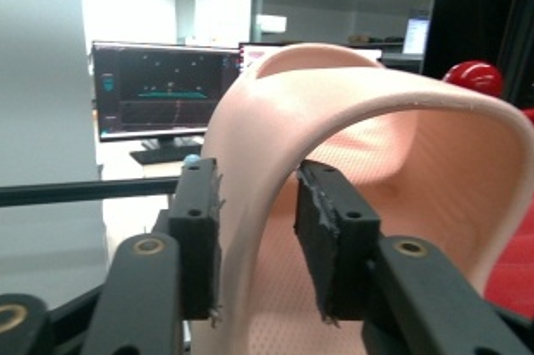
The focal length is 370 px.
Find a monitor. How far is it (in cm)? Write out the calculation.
Pixel: (162, 83)
Endpoints: (162, 141), (165, 45)
Span in the image = √((165 − 162)² + (141 − 45)²) = 96 px
Actual span ≈ 36.9 cm
Depth = focal length × actual span / span in the image = 370 × 36.9 / 96 = 142.2 cm
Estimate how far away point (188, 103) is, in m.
1.53
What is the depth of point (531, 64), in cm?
109.7
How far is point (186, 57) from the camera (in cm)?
146.6
